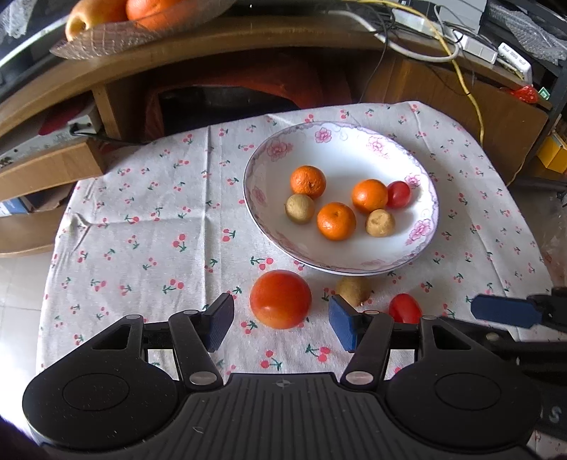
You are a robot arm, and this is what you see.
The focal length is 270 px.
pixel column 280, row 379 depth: 6.0 cm
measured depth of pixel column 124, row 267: 21.6 cm
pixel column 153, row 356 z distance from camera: 17.6 cm
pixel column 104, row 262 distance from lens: 21.6 cm
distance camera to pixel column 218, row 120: 37.0 cm
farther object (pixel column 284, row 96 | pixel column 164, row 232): pixel column 284, row 96
